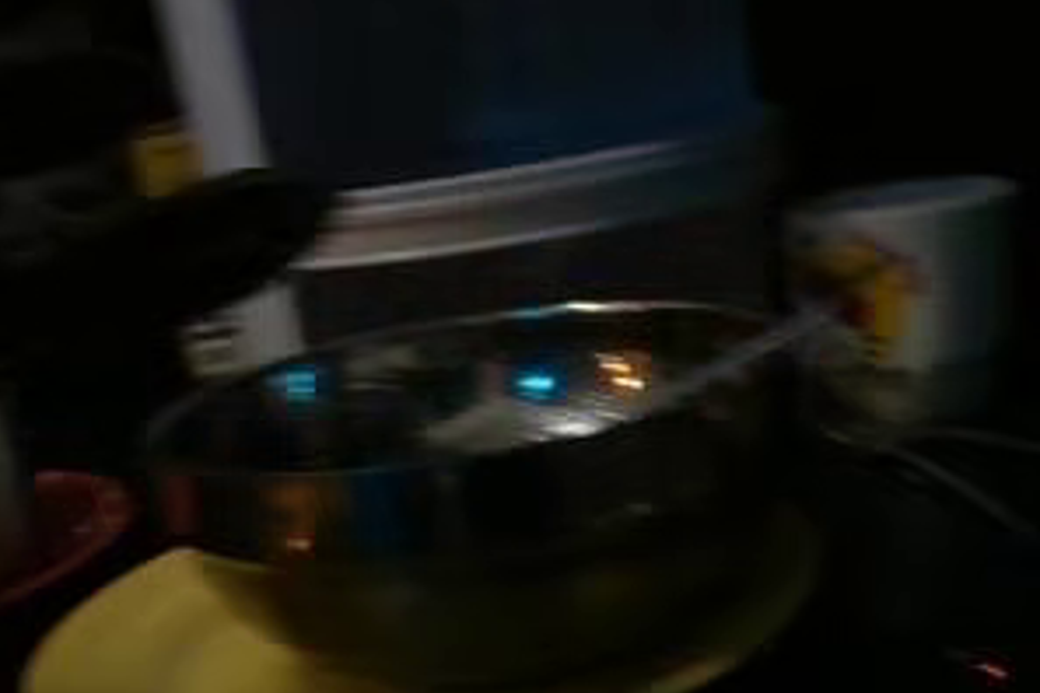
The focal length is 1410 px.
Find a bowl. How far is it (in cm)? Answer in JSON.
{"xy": [449, 502], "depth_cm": 29.6}
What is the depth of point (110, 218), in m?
0.275
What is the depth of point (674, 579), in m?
0.325
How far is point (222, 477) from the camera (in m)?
0.312
